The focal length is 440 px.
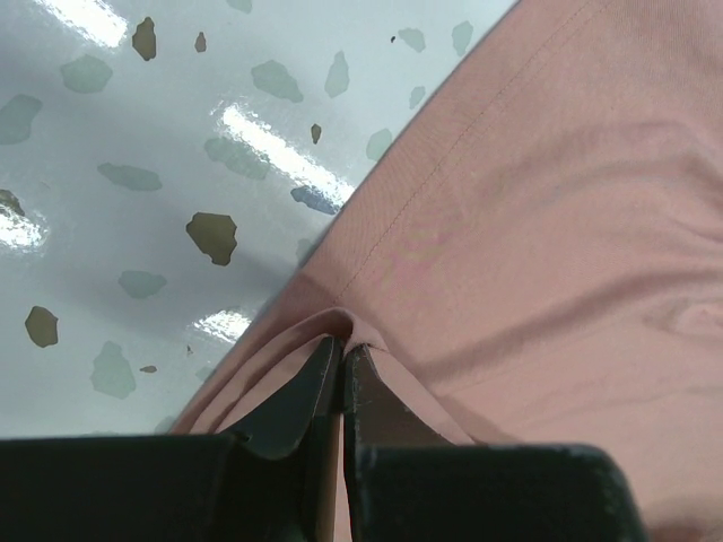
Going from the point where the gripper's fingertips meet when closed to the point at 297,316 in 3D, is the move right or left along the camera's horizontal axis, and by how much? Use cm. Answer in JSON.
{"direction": "left", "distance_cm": 1.9}

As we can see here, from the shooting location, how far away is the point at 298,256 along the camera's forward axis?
0.161 m

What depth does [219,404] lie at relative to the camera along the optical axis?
0.170 m

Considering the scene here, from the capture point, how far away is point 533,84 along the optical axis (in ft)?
0.573

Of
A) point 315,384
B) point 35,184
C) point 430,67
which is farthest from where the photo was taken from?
point 430,67

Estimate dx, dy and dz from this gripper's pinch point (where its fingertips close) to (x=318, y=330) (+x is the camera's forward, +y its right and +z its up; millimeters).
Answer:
(25, -12, 3)

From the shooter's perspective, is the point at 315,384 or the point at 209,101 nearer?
the point at 315,384

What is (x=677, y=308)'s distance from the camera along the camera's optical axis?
28.3cm

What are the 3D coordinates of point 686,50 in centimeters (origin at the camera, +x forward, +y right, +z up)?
(20.2, 14.7, 10.4)

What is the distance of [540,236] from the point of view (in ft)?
0.683

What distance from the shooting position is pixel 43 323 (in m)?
0.135

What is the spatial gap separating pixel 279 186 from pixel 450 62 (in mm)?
76

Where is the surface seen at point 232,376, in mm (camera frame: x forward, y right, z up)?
(169, -53, -39)

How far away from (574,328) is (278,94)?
19.7 cm

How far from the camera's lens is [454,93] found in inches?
6.38

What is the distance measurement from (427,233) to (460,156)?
0.033 meters

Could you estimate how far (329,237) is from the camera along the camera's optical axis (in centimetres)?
16.3

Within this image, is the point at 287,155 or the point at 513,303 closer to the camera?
the point at 287,155

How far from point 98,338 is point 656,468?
1.392ft

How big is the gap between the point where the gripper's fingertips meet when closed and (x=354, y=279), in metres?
0.035

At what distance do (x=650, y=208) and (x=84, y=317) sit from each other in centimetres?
26.4

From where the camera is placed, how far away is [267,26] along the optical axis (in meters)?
0.130

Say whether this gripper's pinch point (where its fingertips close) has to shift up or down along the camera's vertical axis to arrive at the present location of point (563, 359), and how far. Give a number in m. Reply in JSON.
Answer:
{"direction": "down", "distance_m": 0.024}

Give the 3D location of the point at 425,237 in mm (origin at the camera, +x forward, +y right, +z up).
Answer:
(182, 23, 15)

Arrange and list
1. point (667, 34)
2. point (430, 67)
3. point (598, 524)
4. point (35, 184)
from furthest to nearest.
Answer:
point (667, 34)
point (430, 67)
point (35, 184)
point (598, 524)

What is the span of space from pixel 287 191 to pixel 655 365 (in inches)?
11.18

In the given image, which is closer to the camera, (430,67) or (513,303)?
(430,67)
